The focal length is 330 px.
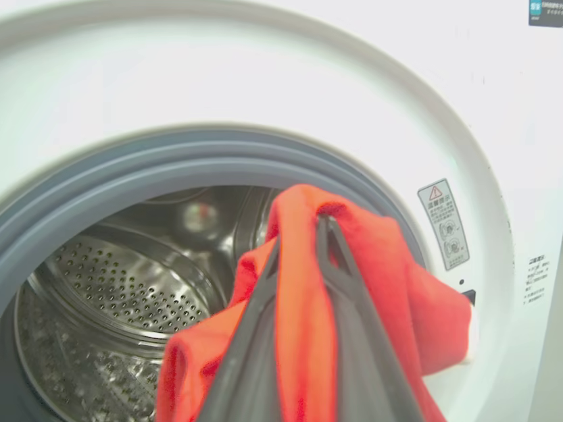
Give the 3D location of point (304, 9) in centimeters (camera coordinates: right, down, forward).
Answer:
(1.2, -10.5, 17.2)

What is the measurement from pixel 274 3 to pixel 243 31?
0.84 inches

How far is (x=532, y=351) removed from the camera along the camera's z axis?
310 millimetres

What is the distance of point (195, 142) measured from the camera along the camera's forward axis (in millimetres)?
194

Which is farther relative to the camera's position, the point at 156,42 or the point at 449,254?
the point at 449,254

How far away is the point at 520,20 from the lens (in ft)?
0.675

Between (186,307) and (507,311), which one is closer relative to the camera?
(507,311)

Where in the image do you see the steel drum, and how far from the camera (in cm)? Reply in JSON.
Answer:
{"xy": [109, 309], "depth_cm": 61.7}

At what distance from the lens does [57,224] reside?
0.189 m

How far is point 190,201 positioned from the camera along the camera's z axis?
1.924 ft

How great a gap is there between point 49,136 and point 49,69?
0.033 m

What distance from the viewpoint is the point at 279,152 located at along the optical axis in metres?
0.206

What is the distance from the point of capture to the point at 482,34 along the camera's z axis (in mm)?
201

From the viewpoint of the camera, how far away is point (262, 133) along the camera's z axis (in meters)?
0.203

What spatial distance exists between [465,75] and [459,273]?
0.165 meters

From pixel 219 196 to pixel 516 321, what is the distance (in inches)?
18.27

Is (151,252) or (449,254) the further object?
(151,252)

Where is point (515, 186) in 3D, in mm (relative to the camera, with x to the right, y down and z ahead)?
(182, -19, 242)
